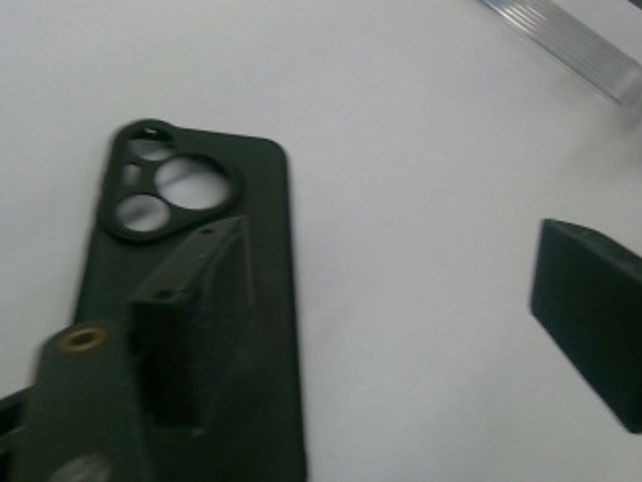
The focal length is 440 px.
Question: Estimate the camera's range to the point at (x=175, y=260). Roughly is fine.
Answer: 85 millimetres

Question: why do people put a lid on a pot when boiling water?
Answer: it keeps the heat in so the water boils faster.

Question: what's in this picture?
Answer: a dark phone case with camera cutouts lies on a white surface between two dark gripper fingers, with a clear ridged item in the top right corner.

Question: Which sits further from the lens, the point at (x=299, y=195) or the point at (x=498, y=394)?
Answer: The point at (x=299, y=195)

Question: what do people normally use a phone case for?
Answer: it protects a phone from scratches and drops.

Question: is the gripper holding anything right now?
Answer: no, it looks open and empty

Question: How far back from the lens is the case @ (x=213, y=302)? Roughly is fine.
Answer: 84 millimetres

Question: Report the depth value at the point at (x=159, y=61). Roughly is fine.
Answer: 236 millimetres

